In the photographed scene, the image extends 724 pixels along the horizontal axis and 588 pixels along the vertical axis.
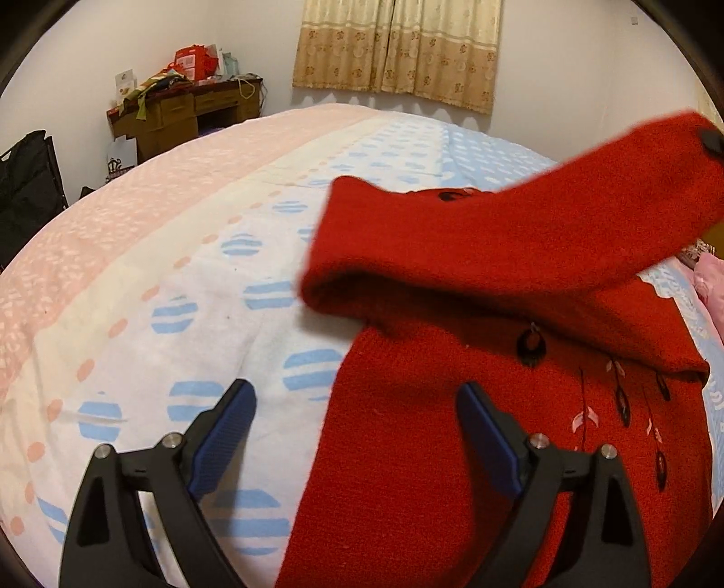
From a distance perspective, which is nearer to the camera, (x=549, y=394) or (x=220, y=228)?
(x=549, y=394)

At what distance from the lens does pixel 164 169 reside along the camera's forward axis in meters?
0.309

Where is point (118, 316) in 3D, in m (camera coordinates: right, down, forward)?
(-0.144, 0.005, 0.124)

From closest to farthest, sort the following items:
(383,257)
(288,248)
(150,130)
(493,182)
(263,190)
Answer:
(383,257), (288,248), (263,190), (493,182), (150,130)

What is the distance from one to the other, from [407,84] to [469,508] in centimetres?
222.0

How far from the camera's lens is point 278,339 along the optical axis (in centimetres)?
13.0

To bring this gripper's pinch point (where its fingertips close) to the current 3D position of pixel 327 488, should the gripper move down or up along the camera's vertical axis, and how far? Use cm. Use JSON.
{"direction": "down", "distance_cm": 2.7}

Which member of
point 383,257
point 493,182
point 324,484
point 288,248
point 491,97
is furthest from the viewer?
point 491,97

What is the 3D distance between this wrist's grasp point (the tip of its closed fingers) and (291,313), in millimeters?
47

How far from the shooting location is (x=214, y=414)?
7.9 centimetres

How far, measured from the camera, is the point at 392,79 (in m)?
1.487

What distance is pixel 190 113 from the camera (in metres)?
1.169

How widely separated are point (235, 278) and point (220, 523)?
0.133 m

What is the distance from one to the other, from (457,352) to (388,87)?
216.6 cm

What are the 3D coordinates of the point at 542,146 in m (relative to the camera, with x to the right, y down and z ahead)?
(1.486, -1.271, 1.523)

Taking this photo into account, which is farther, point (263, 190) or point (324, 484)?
point (263, 190)

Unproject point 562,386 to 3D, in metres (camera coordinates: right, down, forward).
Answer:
(0.106, 0.040, 0.108)

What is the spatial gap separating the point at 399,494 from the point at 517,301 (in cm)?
10.2

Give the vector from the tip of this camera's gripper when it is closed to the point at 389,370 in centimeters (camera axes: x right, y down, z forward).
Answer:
(1.5, -0.9, -1.8)

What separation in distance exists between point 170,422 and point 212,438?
43mm

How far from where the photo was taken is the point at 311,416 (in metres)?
0.104

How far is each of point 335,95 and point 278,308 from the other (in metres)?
2.308

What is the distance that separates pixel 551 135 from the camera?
142.8 centimetres

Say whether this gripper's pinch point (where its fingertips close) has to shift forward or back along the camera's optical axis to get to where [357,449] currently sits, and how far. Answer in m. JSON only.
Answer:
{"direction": "back", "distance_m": 0.039}

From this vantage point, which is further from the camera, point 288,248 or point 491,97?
point 491,97

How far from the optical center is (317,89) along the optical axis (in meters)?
1.702

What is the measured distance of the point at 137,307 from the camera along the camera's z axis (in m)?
0.131
